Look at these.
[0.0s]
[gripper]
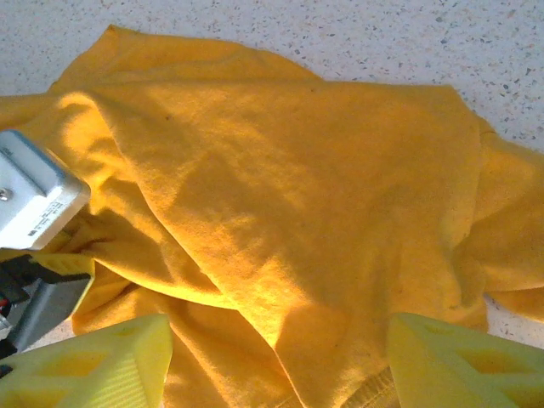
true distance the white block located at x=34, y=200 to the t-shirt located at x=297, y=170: 0.14 m.
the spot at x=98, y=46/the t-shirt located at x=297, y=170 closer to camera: The t-shirt located at x=297, y=170.
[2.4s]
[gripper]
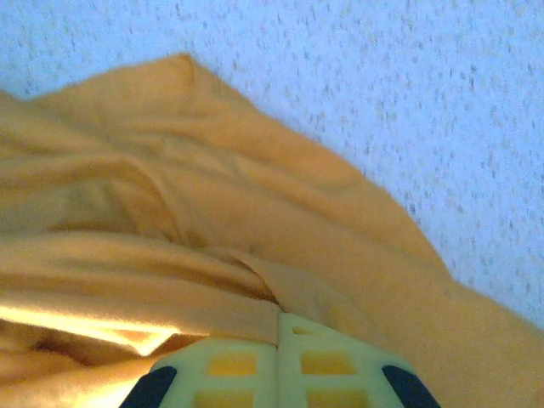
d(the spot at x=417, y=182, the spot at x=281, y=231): 0.09 m.
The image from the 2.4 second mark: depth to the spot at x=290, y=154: 0.20 m.
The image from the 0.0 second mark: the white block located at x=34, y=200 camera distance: 0.14 m.
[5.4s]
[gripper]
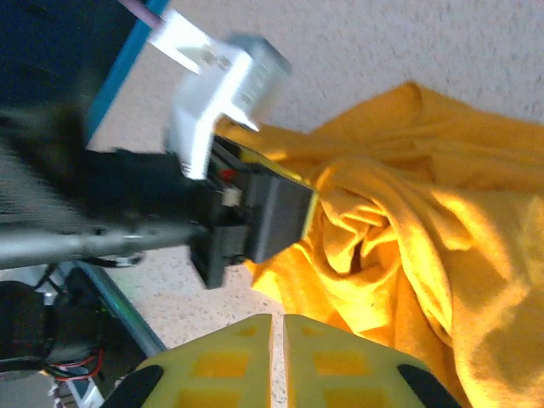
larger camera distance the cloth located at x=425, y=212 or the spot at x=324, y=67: The spot at x=324, y=67.
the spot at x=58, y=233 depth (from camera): 0.14 m.
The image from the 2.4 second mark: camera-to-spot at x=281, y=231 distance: 0.18 m.
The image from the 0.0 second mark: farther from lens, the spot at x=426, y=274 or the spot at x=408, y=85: The spot at x=408, y=85.
